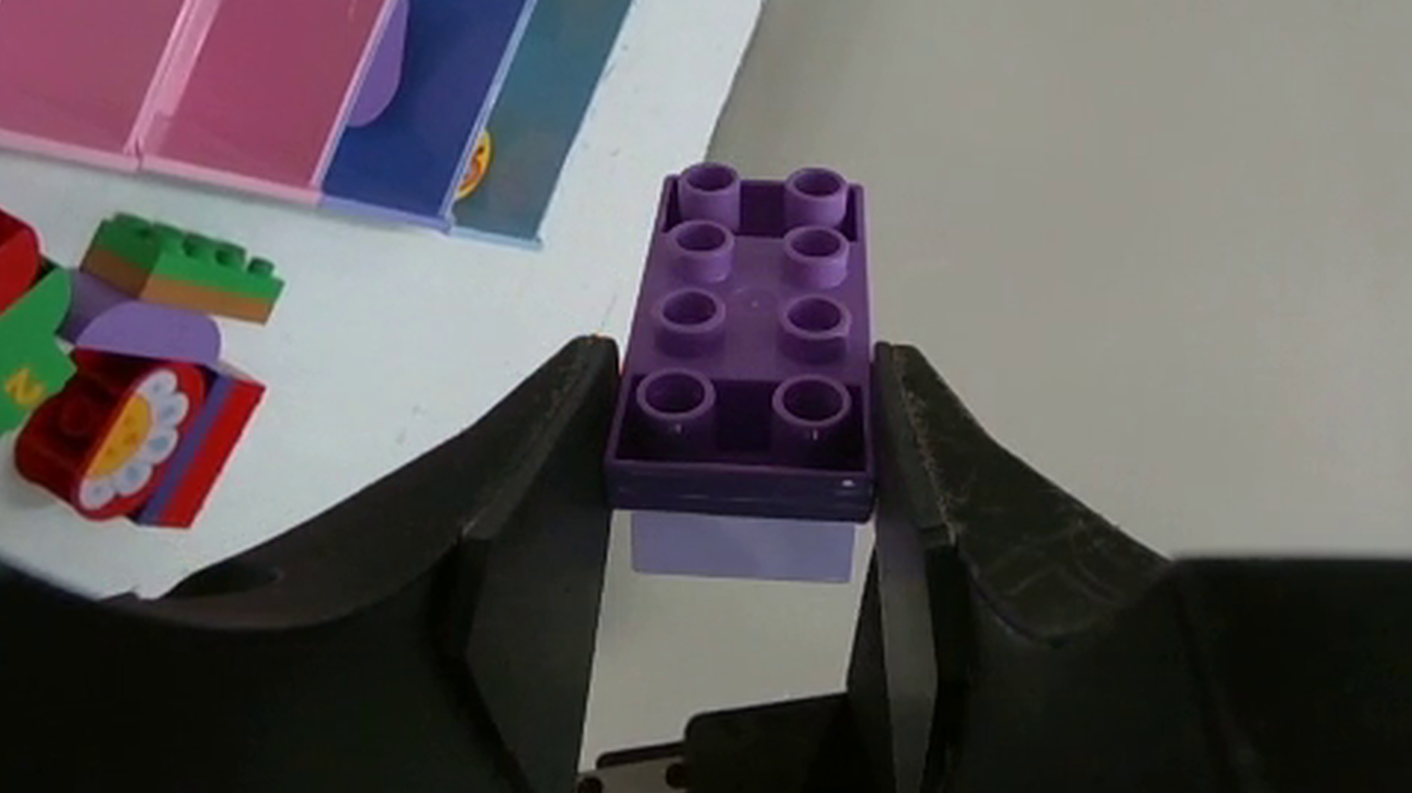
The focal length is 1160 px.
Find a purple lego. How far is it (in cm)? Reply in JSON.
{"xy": [744, 420], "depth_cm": 14.2}
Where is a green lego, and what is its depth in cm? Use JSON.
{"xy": [13, 367], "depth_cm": 36.2}
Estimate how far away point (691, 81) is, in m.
0.779
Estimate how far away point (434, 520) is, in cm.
8.7
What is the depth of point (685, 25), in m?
0.740
